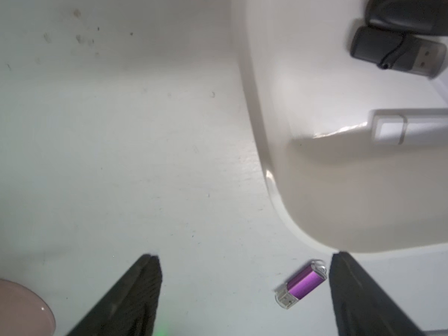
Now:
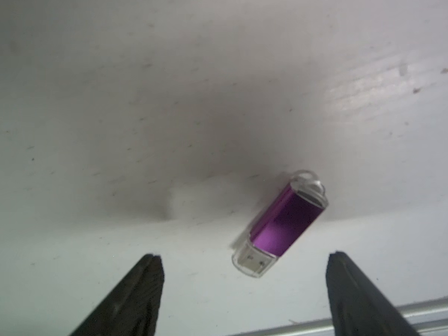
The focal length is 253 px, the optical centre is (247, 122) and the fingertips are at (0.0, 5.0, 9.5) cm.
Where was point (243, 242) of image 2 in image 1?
[282, 289]
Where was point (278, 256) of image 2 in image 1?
[299, 299]
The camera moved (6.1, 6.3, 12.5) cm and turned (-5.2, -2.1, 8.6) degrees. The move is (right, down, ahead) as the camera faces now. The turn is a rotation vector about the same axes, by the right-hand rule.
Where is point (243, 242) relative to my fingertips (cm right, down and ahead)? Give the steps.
In image 1: (282, 289)
Lens distortion: small
Without the rotation = (282, 289) rotated by (5.2, 2.1, -8.6) degrees = (311, 252)
Disparity in x = 311 - 243 = 68 px
Pixels from centre = 311 - 247 = 64 px
Depth = (focal length × move right - pixels from centre × move ahead) / disparity = (253 × 6.1 - 64 × 12.5) / 68 = (1543.3 - 800) / 68 = 743.3 / 68 = 10.9 cm
Right of the camera ≈ -0.2 cm
Down from the camera ≈ 4.9 cm
Offset = (right, down, depth) - fingertips = (-0.2, 4.9, 10.9) - (0.0, 5.0, 9.5) = (-0.2, -0.1, 1.4) cm
Between the fingers? maybe
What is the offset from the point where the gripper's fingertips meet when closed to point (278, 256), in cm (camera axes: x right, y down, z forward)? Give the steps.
In image 1: (299, 299)
Lens distortion: small
Without the rotation = (299, 299) rotated by (5.2, 2.1, -8.6) degrees = (329, 259)
Disparity in x = 329 - 278 = 51 px
Pixels from centre = 329 - 247 = 82 px
Depth = (focal length × move right - pixels from centre × move ahead) / disparity = (253 × 6.1 - 82 × 12.5) / 51 = (1543.3 - 1025) / 51 = 518.3 / 51 = 10.2 cm
Right of the camera ≈ 1.3 cm
Down from the camera ≈ 5.1 cm
Offset = (right, down, depth) - fingertips = (1.3, 5.1, 10.2) - (0.0, 5.0, 9.5) = (1.3, 0.1, 0.7) cm
Between the fingers? maybe
